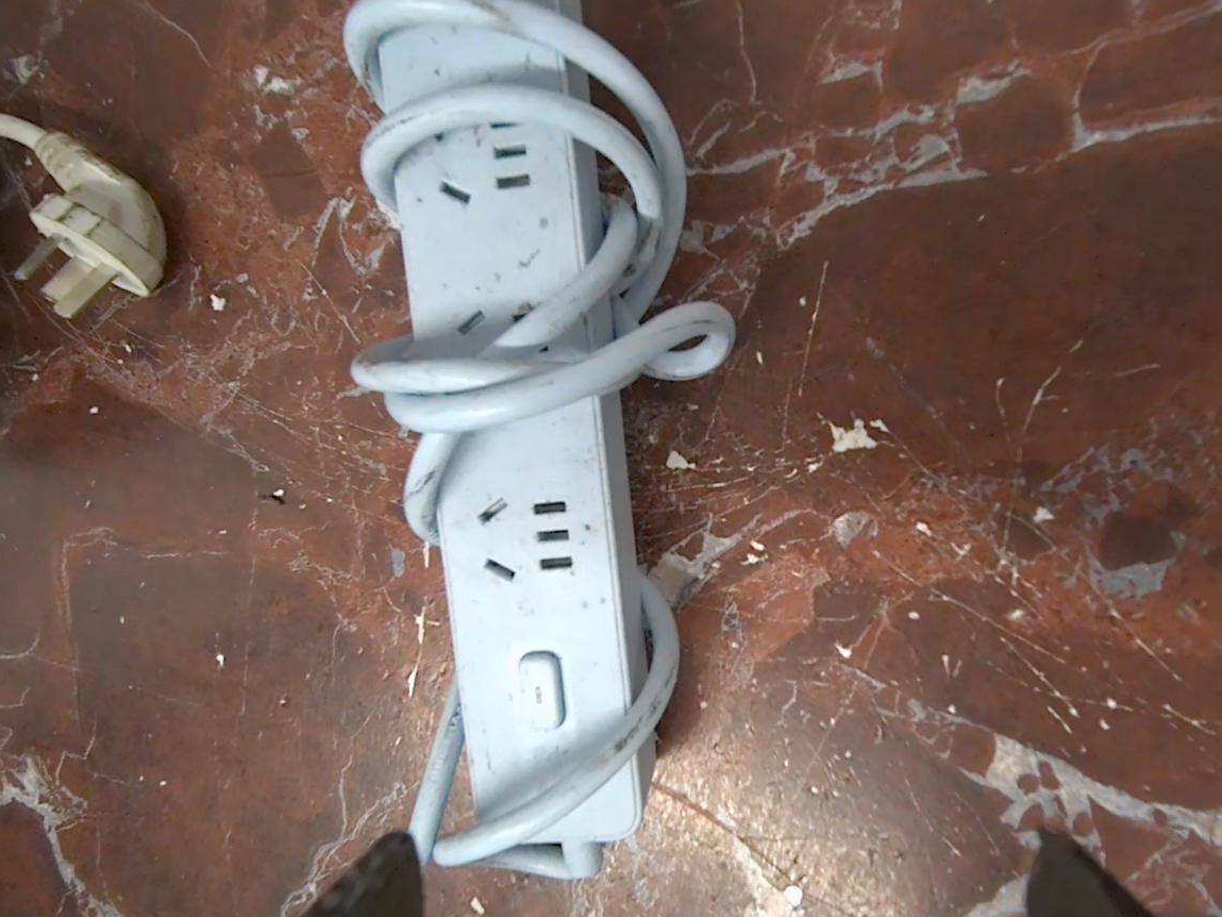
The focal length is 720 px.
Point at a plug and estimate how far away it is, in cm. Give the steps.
Pixel: (100, 221)
Opposite edges: (84, 306), (105, 161)
Apparent size = √((105 - 84)² + (306 - 161)²) = 147 px
Physical size ≈ 4.7 cm
Distance = focal length × physical size / apparent size = 720 × 4.7 / 147 = 23.0 cm
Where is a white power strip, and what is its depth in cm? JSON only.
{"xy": [483, 186], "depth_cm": 16.6}
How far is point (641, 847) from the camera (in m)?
0.21
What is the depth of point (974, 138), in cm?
19.0
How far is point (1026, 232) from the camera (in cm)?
18.7
